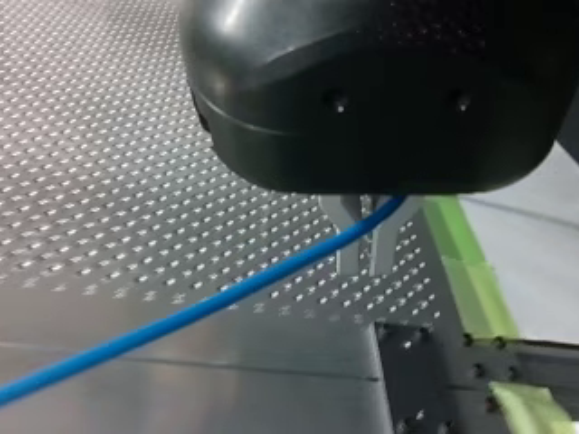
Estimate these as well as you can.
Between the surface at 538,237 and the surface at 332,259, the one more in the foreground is the surface at 332,259.
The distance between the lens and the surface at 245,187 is 0.535 m.
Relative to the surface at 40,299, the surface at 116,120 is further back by 0.196 m.
